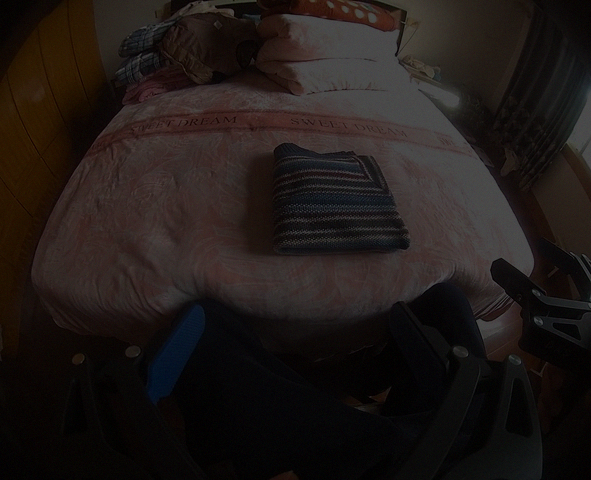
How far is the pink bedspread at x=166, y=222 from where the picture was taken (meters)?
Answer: 0.426
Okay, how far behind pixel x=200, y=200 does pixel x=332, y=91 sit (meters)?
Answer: 0.352
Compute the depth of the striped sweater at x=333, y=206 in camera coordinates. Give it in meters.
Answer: 0.408
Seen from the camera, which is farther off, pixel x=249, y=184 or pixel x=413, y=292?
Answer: pixel x=249, y=184
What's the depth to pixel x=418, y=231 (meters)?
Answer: 0.471
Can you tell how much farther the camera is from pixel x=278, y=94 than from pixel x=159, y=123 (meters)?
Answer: 0.135
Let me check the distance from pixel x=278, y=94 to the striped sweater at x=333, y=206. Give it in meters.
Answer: 0.620
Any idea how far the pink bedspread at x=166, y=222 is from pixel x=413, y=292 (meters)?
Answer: 0.530
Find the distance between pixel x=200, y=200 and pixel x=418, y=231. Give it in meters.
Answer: 0.494
